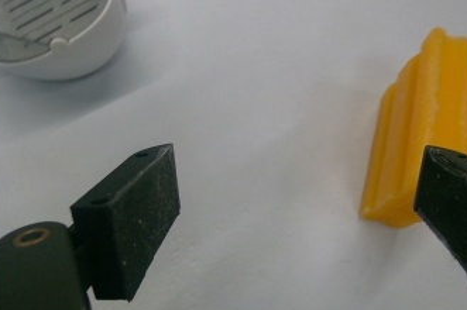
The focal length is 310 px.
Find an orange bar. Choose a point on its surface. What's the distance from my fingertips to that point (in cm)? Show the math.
Where the fingertips would meet: at (291, 156), depth ≈ 10.8 cm
Orange bar: at (426, 106), depth ≈ 15.8 cm
Ahead = object depth - fingertip depth = 15.8 - 10.8 = 5.0 cm
Right of the fingertips ≈ 7.3 cm
Down from the fingertips ≈ -2.8 cm
Straight-line distance = √(ahead² + right² + down²) = √(5.0² + 7.3² + (-2.8)²) = 9.3 cm
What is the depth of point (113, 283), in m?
0.071
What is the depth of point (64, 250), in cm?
6.2
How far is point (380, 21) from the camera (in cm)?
27.7
